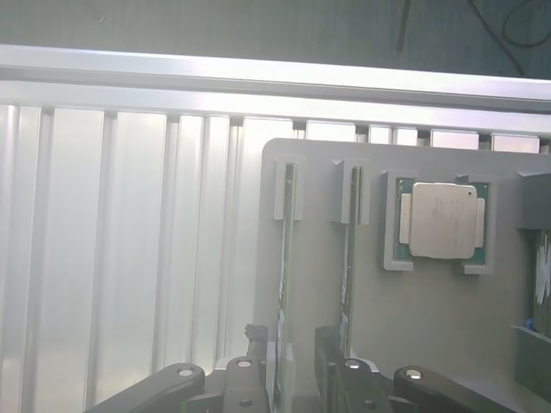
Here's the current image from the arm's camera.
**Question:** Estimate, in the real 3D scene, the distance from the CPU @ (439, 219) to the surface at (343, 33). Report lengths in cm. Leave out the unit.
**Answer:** 105.4

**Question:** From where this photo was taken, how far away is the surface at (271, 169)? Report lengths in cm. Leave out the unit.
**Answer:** 20.6

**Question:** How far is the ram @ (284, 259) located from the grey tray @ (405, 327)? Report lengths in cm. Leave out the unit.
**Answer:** 8.6

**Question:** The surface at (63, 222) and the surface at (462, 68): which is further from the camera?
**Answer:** surface at (462, 68)

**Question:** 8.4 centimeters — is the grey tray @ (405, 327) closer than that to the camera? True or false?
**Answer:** False.

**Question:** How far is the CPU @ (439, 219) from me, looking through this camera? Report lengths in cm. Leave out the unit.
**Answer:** 19.2

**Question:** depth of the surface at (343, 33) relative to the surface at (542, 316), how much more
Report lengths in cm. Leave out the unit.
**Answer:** 87.8

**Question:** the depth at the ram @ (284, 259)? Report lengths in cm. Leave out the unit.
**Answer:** 19.2

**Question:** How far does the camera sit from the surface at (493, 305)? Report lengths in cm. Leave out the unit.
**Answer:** 20.5

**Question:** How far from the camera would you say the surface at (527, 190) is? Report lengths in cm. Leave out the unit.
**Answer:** 20.3

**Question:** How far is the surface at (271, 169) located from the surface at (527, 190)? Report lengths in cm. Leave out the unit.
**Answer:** 15.5

